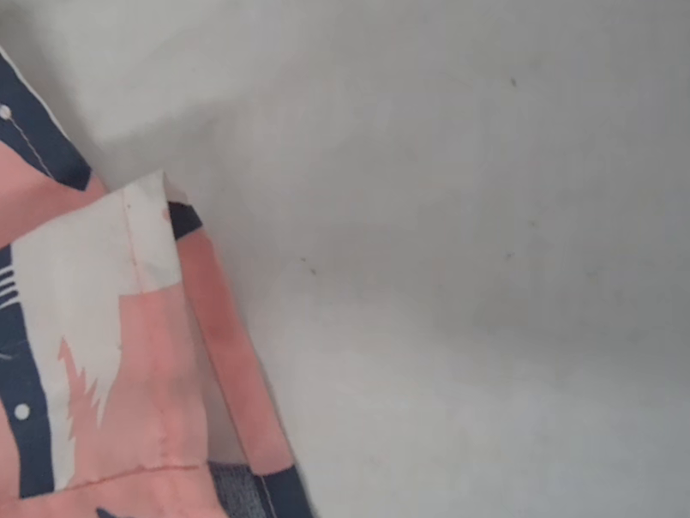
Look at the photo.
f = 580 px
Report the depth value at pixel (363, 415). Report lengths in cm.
14.5 cm from the camera.
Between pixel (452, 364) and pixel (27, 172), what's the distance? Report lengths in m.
Around 0.119 m, point to point.
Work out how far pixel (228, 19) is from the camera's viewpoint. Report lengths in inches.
Somewhere near 5.8 in.
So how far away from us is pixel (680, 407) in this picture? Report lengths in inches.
That's 5.6 in.
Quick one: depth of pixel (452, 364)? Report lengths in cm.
It's about 14.4 cm away.
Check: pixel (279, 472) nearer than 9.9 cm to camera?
No.
